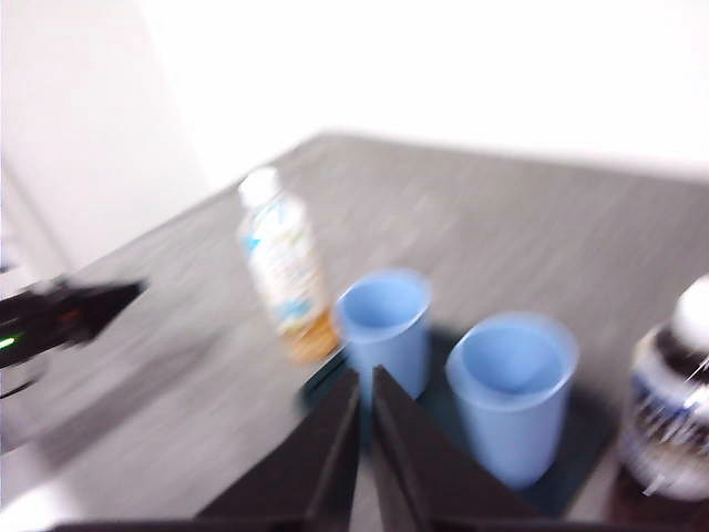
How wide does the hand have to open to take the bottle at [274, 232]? 6.7 centimetres or so.
